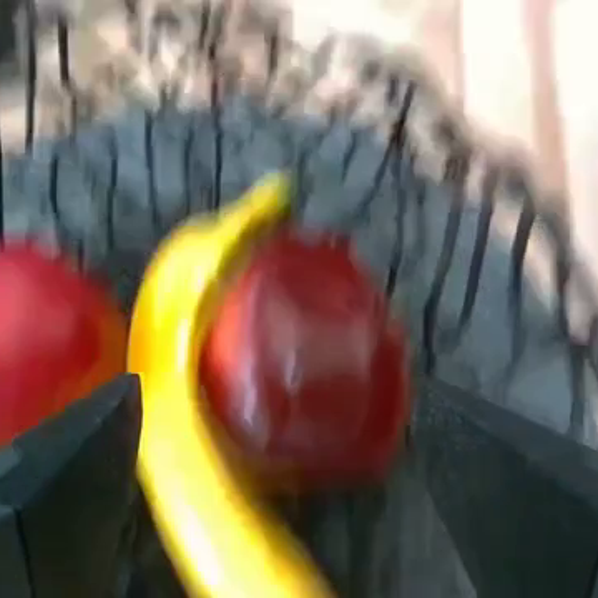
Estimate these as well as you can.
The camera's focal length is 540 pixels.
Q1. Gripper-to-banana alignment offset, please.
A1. 0.2 inches to the left / 3.2 inches down

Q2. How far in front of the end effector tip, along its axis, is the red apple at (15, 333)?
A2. 2.6 inches

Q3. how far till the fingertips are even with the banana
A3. 1.5 inches

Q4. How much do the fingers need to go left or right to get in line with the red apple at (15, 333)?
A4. 3.2 inches to the left

